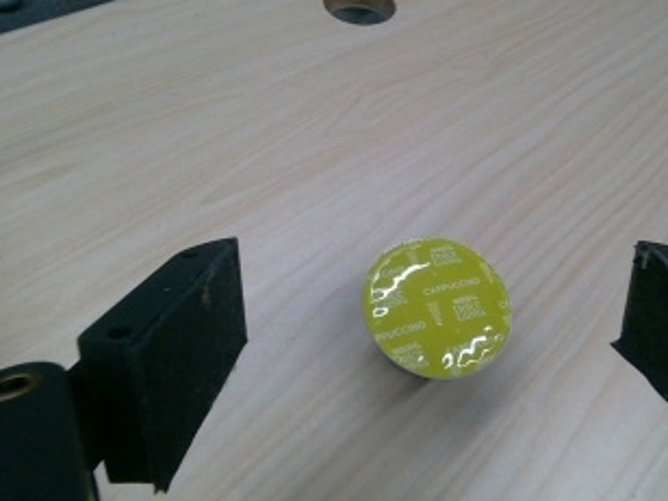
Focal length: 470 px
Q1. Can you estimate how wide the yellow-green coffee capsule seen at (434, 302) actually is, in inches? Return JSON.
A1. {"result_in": 2.0}

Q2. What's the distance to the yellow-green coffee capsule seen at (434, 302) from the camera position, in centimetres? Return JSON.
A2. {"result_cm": 16.4}

